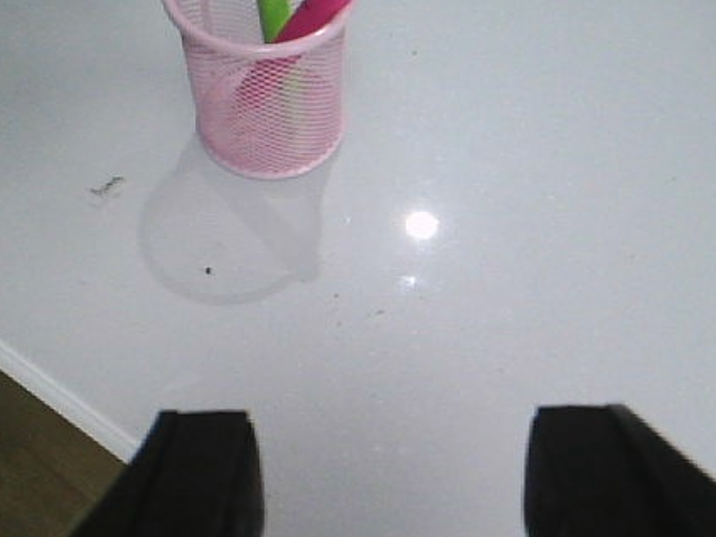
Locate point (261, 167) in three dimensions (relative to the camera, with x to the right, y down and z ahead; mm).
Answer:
(-50, -53, 433)

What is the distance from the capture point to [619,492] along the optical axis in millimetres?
97

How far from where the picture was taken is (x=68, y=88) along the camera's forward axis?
1.542ft

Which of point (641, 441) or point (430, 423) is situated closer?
point (641, 441)

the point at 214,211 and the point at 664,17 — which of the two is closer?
the point at 214,211

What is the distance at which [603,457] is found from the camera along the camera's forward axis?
4.04 inches

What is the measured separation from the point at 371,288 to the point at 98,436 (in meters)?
0.144

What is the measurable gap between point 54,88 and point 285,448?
247mm

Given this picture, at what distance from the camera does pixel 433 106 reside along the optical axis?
474mm

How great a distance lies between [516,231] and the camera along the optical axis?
436mm

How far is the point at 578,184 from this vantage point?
17.81 inches

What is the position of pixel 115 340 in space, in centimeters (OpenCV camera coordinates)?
(-11.5, 3.4, 39.9)

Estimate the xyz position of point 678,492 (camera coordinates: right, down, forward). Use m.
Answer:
(0.035, 0.025, 0.092)

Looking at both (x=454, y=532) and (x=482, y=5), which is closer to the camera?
(x=454, y=532)

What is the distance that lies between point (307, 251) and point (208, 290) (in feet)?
0.176

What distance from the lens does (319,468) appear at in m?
0.372

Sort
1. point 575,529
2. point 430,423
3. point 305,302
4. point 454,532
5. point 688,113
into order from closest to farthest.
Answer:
point 575,529
point 454,532
point 430,423
point 305,302
point 688,113

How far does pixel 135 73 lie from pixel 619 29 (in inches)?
11.55

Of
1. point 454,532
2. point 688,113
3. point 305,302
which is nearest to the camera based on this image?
point 454,532

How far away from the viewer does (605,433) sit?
10.7 centimetres

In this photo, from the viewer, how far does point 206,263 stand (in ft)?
1.378

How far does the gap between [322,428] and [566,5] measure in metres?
0.312

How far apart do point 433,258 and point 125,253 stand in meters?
0.156
